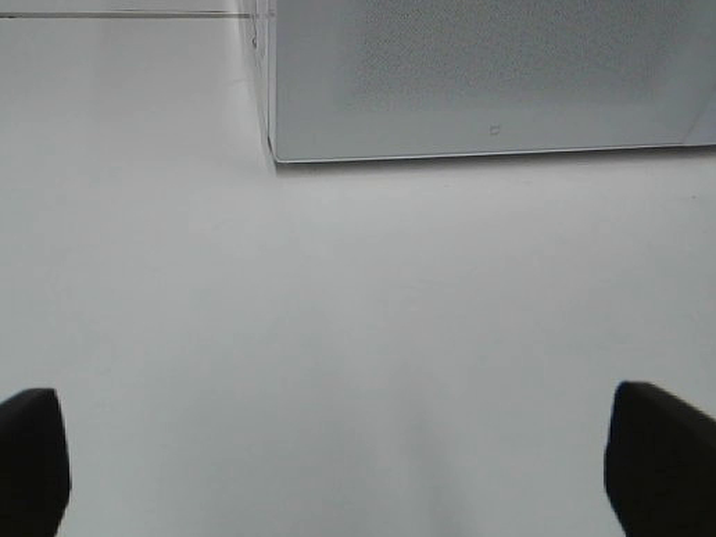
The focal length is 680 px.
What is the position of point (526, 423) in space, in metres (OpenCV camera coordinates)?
(0.095, 0.088, 0.394)

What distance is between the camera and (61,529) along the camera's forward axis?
1.102ft

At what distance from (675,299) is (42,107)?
19.15 inches

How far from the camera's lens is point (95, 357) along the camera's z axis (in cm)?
39.8

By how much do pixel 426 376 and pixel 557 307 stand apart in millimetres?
105

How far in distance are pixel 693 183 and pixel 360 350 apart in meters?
0.305

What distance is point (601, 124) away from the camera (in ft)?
1.665

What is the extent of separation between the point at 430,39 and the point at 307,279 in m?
0.170

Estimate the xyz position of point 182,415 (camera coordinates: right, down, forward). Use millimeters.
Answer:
(-97, 81, 380)

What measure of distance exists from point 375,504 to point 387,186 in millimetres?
237

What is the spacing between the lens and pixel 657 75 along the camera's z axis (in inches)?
18.89

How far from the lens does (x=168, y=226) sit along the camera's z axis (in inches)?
18.40

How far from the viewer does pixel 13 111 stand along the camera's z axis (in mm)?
530

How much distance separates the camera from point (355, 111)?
1.507 feet

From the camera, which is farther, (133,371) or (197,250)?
(197,250)

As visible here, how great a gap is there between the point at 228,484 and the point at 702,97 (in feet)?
1.378

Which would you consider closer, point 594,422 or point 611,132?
point 594,422

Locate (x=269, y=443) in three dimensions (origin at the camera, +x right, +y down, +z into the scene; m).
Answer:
(-0.048, 0.095, 0.374)

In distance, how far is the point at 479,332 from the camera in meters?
0.432

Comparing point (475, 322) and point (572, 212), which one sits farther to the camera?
point (572, 212)

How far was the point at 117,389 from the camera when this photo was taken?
38.7cm
